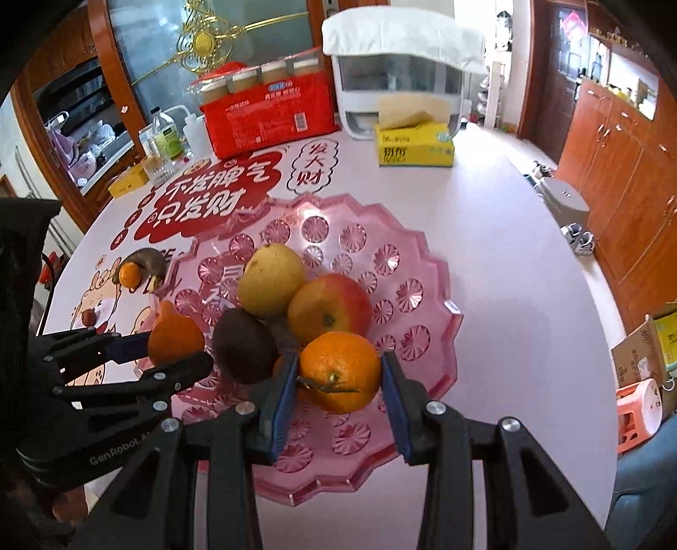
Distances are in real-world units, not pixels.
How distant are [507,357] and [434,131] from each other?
363 mm

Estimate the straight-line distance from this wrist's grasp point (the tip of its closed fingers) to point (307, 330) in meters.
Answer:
0.070

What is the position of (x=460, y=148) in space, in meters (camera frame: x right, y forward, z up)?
(0.251, 0.433, 0.296)

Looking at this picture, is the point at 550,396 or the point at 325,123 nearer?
the point at 550,396

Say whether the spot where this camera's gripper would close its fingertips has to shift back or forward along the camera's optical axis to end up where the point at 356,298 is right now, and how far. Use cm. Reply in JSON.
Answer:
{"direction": "forward", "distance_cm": 6.6}

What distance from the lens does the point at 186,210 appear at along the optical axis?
41.5 cm

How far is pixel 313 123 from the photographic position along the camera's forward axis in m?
0.482

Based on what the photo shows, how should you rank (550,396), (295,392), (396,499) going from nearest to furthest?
(295,392), (396,499), (550,396)

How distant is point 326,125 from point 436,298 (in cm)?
49.7

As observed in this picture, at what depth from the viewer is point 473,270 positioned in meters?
0.268

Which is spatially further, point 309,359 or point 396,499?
point 396,499

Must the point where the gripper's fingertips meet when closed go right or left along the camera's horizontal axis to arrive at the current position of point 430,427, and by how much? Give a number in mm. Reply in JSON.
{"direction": "right", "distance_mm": 28}

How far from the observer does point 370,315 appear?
202 millimetres

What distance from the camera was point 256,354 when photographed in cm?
18.9

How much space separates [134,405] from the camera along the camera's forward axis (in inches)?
3.20

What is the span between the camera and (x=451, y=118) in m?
0.378

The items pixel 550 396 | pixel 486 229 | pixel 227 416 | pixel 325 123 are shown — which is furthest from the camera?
pixel 325 123

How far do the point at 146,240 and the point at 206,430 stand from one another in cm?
47.9

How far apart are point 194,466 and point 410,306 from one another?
18.5 cm

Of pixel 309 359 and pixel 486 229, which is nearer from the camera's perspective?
pixel 309 359

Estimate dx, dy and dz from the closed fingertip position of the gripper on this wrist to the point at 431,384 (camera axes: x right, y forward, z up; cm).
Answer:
(5.7, 2.0, -2.3)

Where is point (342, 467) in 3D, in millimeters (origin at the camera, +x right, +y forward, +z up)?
(2, 130, -106)

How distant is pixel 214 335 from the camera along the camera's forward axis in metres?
0.204

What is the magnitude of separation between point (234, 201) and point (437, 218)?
0.327 metres

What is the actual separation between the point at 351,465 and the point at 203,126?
754 millimetres

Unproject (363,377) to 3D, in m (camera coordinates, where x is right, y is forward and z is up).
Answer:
(0.010, 0.105, -0.036)

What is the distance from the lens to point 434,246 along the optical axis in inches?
11.59
